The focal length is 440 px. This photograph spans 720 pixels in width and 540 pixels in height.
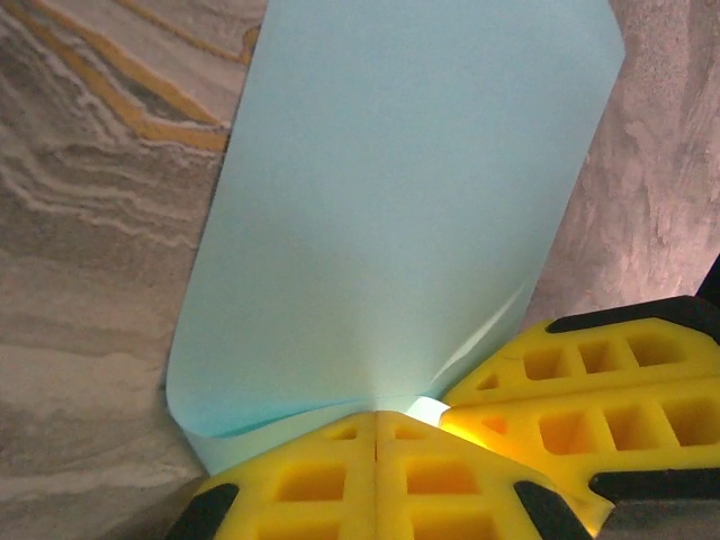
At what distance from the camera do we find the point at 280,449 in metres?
0.07

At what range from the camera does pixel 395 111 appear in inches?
2.90

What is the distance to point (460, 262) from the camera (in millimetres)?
100

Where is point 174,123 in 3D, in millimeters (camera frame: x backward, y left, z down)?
(-51, 22, -17)

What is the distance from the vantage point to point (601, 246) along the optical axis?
166 mm

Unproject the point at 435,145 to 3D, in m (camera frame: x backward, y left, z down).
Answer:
(-0.083, -0.013, -0.024)

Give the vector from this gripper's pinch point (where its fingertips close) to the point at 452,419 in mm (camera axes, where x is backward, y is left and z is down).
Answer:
(-11, -19, 0)

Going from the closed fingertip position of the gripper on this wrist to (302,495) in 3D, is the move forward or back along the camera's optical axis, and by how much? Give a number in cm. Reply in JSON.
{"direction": "back", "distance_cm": 2.1}

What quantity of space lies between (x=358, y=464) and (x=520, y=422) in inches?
1.75

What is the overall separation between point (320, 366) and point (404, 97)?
48 mm

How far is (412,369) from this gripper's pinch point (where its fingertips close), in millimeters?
17

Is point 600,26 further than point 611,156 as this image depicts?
No

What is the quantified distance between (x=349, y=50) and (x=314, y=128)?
0.01m

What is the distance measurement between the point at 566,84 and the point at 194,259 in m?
0.10

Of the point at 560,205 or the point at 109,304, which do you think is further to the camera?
the point at 560,205

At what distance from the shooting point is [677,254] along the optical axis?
270 millimetres

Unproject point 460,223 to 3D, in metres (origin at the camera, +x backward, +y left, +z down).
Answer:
(-0.096, -0.021, -0.010)

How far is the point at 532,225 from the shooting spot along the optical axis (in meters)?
0.12

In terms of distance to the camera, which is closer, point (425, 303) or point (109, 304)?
point (109, 304)

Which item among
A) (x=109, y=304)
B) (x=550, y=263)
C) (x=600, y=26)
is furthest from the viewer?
(x=550, y=263)

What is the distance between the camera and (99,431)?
0.06 meters

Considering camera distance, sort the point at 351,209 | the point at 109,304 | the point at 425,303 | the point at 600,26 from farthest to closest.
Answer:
the point at 600,26 > the point at 425,303 > the point at 351,209 > the point at 109,304

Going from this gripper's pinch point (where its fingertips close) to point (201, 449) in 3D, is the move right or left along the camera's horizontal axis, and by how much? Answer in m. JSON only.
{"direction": "left", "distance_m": 0.026}

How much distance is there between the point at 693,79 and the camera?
0.19 m

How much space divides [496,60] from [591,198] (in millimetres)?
78

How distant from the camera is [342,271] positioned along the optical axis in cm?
7.5

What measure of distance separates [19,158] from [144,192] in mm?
12
